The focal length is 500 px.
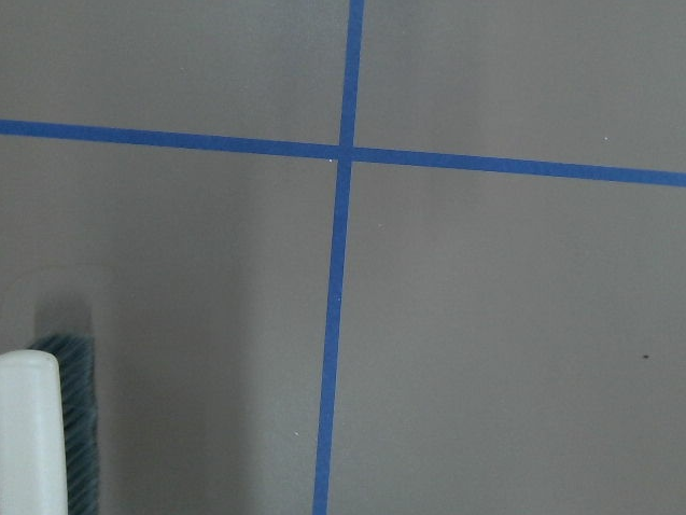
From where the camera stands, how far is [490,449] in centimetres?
36.1

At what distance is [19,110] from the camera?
0.337 meters

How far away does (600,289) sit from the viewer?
1.185 feet

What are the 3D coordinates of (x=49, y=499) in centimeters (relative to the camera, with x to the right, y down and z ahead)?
(-17.1, 14.1, 28.9)

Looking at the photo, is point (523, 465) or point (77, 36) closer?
point (77, 36)

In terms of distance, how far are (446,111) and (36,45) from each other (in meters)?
0.285

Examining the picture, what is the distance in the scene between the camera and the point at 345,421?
1.164ft

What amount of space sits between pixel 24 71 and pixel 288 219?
0.670 ft

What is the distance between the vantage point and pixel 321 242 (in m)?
0.350

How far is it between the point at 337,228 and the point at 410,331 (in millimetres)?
90

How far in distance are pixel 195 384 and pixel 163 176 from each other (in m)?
0.146

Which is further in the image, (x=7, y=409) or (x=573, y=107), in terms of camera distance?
(x=573, y=107)

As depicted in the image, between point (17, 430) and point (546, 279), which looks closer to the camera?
point (17, 430)

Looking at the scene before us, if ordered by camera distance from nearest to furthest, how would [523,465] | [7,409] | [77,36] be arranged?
[7,409]
[77,36]
[523,465]

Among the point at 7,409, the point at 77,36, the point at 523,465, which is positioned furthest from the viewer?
the point at 523,465

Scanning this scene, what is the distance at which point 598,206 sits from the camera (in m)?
0.359

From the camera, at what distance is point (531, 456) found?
36.2 cm

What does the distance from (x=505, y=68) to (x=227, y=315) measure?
26.3cm

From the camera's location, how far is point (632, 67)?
358mm

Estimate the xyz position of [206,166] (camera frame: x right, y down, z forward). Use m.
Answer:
(-0.095, -0.063, 0.345)

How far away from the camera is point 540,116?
0.355 m

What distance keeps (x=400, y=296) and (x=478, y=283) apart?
0.188 feet

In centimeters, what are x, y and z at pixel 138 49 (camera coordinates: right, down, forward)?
(-14.0, -14.3, 34.0)
